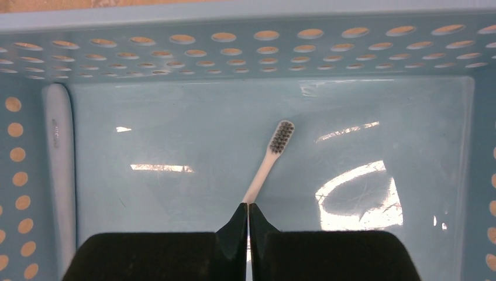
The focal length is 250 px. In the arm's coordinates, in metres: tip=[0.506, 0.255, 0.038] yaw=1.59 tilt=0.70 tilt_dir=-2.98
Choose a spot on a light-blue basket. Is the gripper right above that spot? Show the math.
Light-blue basket: at (176, 41)
Where the gripper would land: (251, 198)
Offset right in the image ≈ -0.019 m
Offset up in the image ≈ 0.075 m
Image right, in the arm's axes = (cos(yaw), sin(yaw)) = (cos(1.59), sin(1.59)) = (-0.019, 1.000)
Image up, in the arm's axes = (-sin(yaw), cos(yaw)) = (-1.000, -0.019)
Move = offset right × image right + offset up × image up = -0.019 × (-0.019, 1.000) + 0.075 × (-1.000, -0.019) = (-0.075, -0.020) m
New position = tip + move = (0.506, 0.255) + (-0.075, -0.020) = (0.431, 0.235) m
Length of the move = √((-0.075)² + (-0.020)²) = 0.078 m
Lined up (within 0.02 m)? 0.078 ≥ 0.02, so no
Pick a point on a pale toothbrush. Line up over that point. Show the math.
Pale toothbrush: at (268, 161)
Where the gripper would land: (251, 198)
Offset right in the image ≈ 0.011 m
Offset up in the image ≈ 0.025 m
Image right, in the arm's axes = (cos(yaw), sin(yaw)) = (cos(1.59), sin(1.59)) = (-0.019, 1.000)
Image up, in the arm's axes = (-sin(yaw), cos(yaw)) = (-1.000, -0.019)
Move = offset right × image right + offset up × image up = 0.011 × (-0.019, 1.000) + 0.025 × (-1.000, -0.019) = (-0.025, 0.011) m
New position = tip + move = (0.506, 0.255) + (-0.025, 0.011) = (0.481, 0.266) m
Length of the move = √((-0.025)² + 0.011²) = 0.027 m
Already lined up (within 0.02 m)? 0.027 ≥ 0.02, so no
